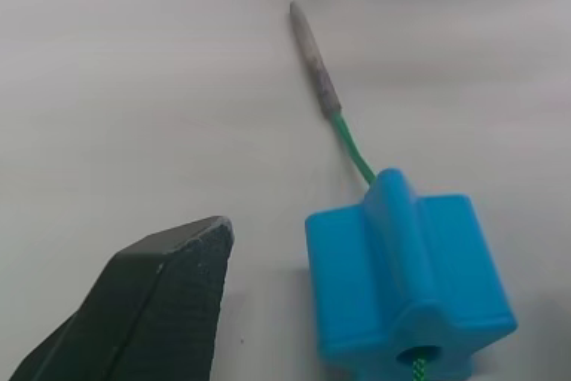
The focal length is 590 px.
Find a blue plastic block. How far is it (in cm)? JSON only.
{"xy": [405, 280], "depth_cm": 9.1}
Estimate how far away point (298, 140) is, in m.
0.150
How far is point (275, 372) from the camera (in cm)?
10.9
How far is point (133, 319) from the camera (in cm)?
6.5
